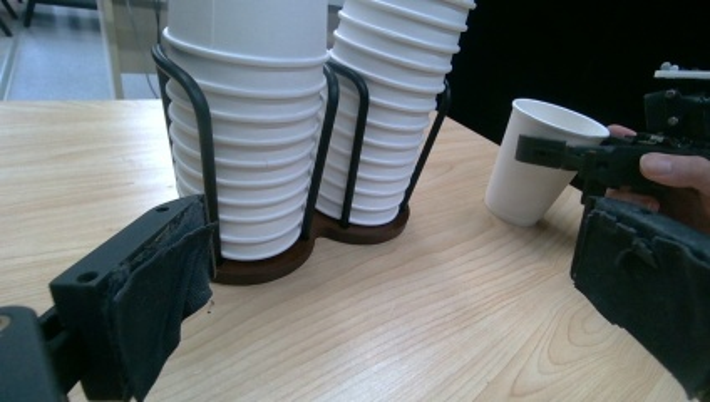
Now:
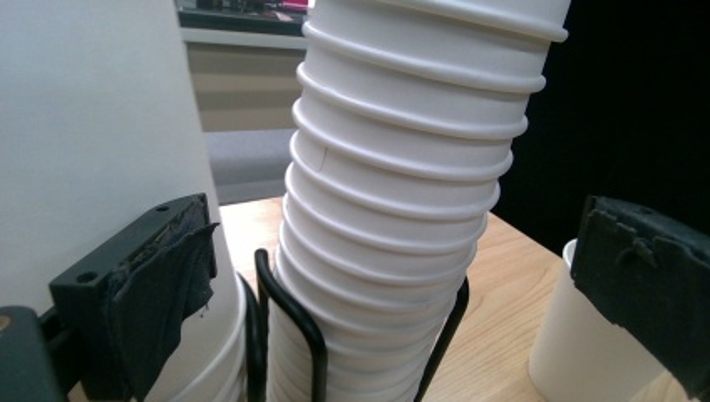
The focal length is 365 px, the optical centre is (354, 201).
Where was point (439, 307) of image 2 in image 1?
[437, 78]
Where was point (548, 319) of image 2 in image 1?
[501, 155]
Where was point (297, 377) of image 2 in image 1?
[342, 135]
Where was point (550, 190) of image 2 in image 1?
hidden
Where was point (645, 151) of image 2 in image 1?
[589, 101]
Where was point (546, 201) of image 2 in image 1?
hidden
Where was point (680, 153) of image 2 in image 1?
[616, 101]
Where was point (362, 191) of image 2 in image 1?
out of view
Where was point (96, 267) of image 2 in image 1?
on the gripper
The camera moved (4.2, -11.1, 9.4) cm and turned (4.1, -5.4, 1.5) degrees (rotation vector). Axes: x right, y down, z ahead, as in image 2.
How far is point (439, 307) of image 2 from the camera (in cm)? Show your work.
Same point in image 1: (437, 78)
Lens distortion: small
Corrected for the turn = (437, 78) rotated by (-4.1, 5.4, -1.5) degrees = (469, 101)
Shift in y = 101 - 307 = -206 px
Pixels from centre = 101 - 201 = -100 px
Depth = (focal length * move down - pixels from centre * move ahead) / shift = (365 * (-11.1) - (-100) * 9.4) / (-206) = (-4051.5 - (-940)) / (-206) = -3111.5 / (-206) = 15.1 cm
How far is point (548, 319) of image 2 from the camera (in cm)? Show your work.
Same point in image 1: (501, 155)
Lens distortion: small
Corrected for the turn = (501, 155) rotated by (-4.1, 5.4, -1.5) degrees = (540, 176)
Shift in y = 176 - 319 = -143 px
Pixels from centre = 176 - 201 = -25 px
Depth = (focal length * move down - pixels from centre * move ahead) / shift = (365 * (-11.1) - (-25) * 9.4) / (-143) = (-4051.5 - (-235)) / (-143) = -3816.5 / (-143) = 26.7 cm
